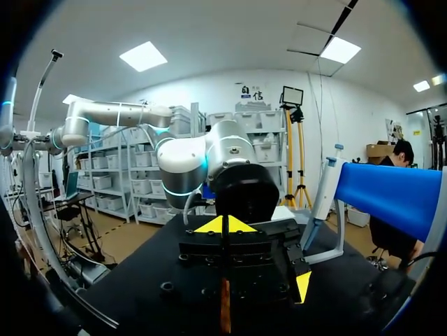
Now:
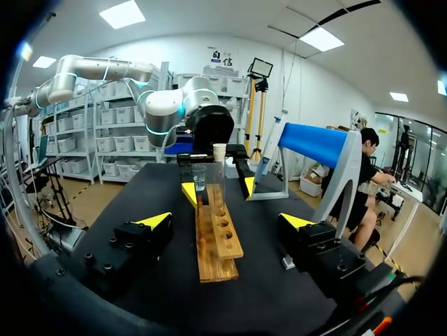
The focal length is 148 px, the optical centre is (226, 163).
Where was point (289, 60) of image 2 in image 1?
[317, 82]
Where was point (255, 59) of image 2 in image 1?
[285, 88]
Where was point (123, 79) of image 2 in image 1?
[140, 125]
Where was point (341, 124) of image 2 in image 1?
[380, 139]
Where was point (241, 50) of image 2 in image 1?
[268, 81]
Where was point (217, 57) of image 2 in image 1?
[246, 92]
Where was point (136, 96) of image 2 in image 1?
[154, 145]
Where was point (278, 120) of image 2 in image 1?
[332, 162]
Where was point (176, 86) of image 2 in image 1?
[209, 127]
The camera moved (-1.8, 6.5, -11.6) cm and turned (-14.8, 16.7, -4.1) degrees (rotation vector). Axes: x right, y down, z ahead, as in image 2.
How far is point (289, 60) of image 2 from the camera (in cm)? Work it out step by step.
Match in image 1: (317, 82)
Lens distortion: too large to triangulate
Estimated depth: about 223.2 cm
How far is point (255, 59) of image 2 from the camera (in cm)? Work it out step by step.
Match in image 1: (285, 88)
Lens distortion: too large to triangulate
Estimated depth: about 140.6 cm
